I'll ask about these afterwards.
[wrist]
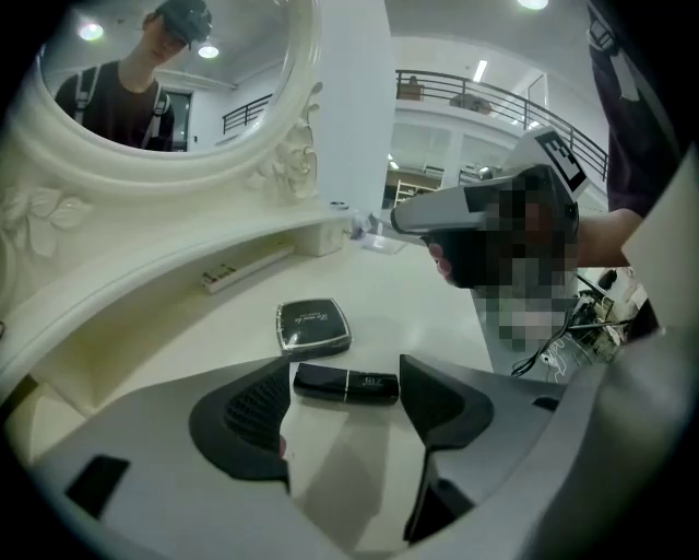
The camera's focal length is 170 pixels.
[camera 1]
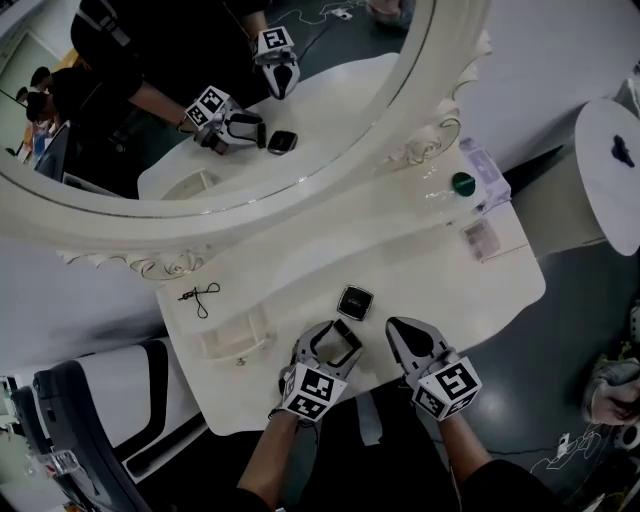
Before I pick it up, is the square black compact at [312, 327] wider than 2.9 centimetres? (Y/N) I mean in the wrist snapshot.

Y.

